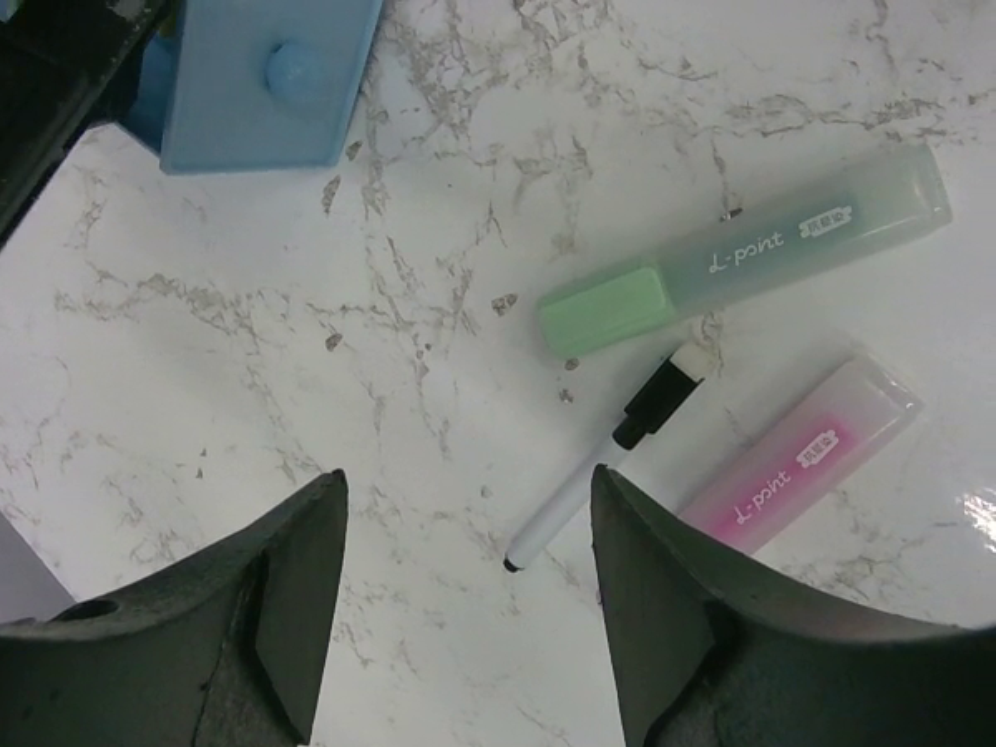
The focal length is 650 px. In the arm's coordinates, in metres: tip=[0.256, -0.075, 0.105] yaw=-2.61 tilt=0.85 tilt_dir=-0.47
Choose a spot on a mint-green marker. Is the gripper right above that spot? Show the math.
Mint-green marker: pixel (883, 203)
Where the gripper would land: (611, 409)
Error right in the picture ≈ 0.076 m
Error up in the picture ≈ 0.066 m
Picture right, in the arm's axes = (cos(yaw), sin(yaw)) = (cos(-2.61), sin(-2.61)) = (-0.862, -0.507)
Picture up, in the arm's axes = (-sin(yaw), cos(yaw)) = (0.507, -0.862)
Move = error right * picture right + error up * picture up = 0.076 * (-0.862, -0.507) + 0.066 * (0.507, -0.862) = (-0.032, -0.095) m
New position = tip + move = (0.256, -0.075) + (-0.032, -0.095) = (0.224, -0.170) m
Distance to move = sqrt((-0.032)^2 + (-0.095)^2) = 0.100 m
Lined up (within 0.02 m)? 0.100 >= 0.02, so no
